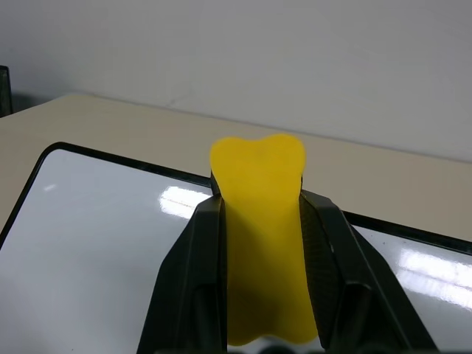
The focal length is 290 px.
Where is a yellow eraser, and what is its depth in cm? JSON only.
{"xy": [256, 172], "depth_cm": 9.8}
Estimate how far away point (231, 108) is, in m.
0.501
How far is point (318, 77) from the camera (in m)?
0.409
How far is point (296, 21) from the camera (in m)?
0.377
